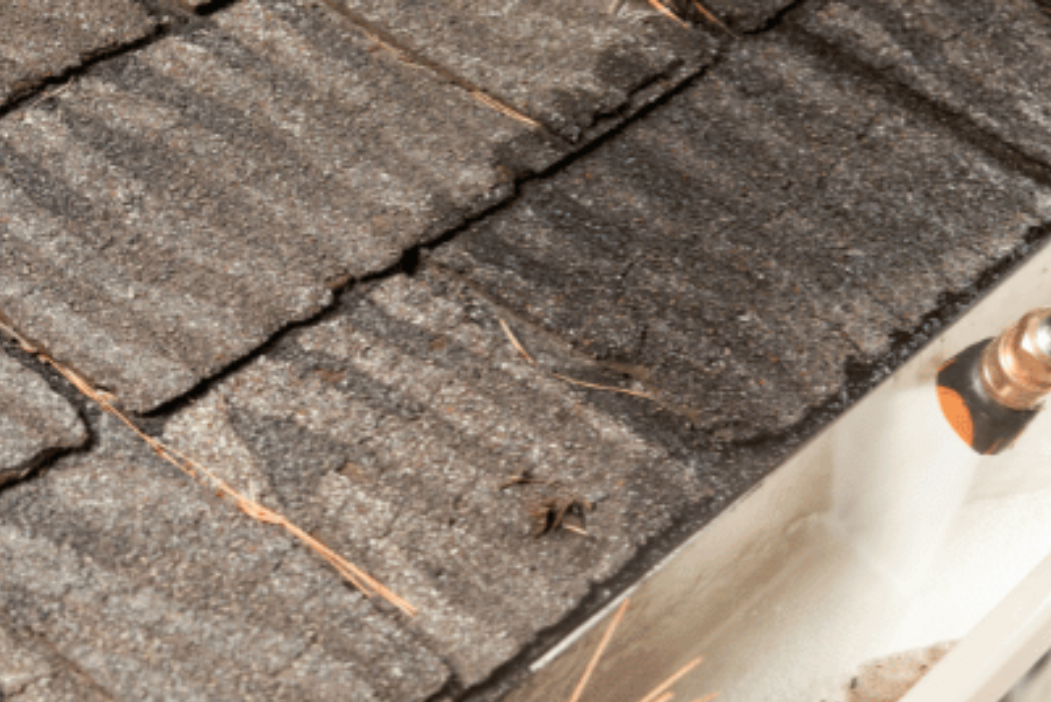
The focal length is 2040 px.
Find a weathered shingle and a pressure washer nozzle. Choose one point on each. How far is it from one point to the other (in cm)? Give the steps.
Weathered shingle: at (758, 240), depth ≈ 78.8 cm
Pressure washer nozzle: at (1002, 385), depth ≈ 78.0 cm
Gap across the image ≈ 10.9 cm
Depth gap = 78.8 - 78.0 = 0.8 cm
Distance = √(gap across the image² + depth gap²) = √(10.9² + 0.8²) = 10.9 cm
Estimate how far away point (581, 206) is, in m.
0.790
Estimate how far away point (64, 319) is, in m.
0.745
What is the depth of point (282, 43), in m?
0.831
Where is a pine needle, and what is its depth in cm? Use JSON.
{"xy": [193, 466], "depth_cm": 72.0}
